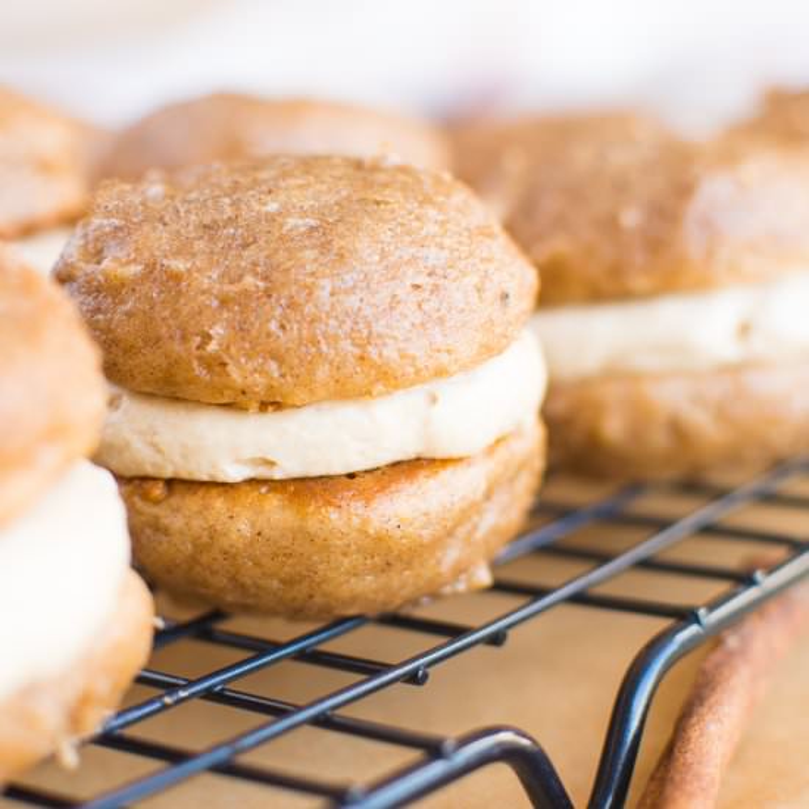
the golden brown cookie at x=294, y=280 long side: 61 mm
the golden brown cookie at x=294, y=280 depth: 232 mm
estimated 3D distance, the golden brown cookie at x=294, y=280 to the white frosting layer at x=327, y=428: 19 mm
